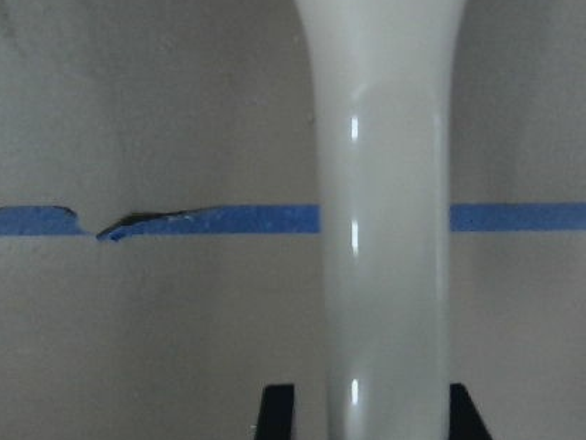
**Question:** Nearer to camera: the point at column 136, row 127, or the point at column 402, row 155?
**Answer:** the point at column 402, row 155

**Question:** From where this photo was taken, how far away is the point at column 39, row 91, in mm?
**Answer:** approximately 166 mm

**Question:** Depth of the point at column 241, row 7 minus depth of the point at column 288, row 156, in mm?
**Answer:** approximately -24 mm

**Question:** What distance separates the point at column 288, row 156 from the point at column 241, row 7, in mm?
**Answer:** approximately 43 mm

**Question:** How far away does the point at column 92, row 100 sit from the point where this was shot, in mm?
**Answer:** approximately 168 mm

